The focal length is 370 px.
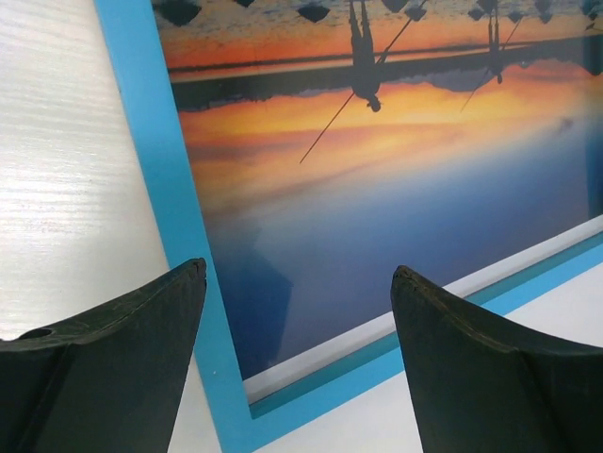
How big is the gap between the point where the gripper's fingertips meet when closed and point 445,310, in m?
0.07

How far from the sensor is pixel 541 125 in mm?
311

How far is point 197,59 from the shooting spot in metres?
0.19

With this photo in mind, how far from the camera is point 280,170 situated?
219 millimetres

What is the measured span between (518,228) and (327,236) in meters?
0.18

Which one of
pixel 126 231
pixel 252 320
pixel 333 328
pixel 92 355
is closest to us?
pixel 92 355

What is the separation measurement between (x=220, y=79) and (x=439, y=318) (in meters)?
0.17

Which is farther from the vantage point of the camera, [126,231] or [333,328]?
[333,328]

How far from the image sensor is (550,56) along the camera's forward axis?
0.31 m

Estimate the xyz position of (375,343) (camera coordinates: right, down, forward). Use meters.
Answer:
(0.050, 0.080, 0.252)

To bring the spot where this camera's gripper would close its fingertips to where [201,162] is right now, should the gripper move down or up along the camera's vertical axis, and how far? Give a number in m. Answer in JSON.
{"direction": "up", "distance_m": 0.052}

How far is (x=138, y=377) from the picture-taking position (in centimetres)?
9.1

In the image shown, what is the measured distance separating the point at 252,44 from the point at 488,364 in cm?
19.7

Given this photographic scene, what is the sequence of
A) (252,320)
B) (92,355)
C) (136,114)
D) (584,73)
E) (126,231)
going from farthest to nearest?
(584,73), (252,320), (126,231), (136,114), (92,355)

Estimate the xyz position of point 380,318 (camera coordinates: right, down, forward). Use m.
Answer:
(0.053, 0.063, 0.253)

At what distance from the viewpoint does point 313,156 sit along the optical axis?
228mm

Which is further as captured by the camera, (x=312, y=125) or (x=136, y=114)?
(x=312, y=125)

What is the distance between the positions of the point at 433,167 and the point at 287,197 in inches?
4.57

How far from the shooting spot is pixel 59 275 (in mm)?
181

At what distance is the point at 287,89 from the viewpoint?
21.7 centimetres

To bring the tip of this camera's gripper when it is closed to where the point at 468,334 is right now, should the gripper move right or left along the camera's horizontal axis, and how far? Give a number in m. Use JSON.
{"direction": "right", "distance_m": 0.039}

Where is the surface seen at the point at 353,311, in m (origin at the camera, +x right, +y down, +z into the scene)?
(0.034, 0.057, 0.245)

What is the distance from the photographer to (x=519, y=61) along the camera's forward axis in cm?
29.4

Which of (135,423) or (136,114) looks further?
(136,114)

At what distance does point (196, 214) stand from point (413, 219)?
0.15 metres

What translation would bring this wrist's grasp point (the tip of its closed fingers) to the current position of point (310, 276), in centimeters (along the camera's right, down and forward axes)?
(0.8, 1.3, 8.3)

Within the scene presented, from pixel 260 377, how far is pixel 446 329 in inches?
6.29
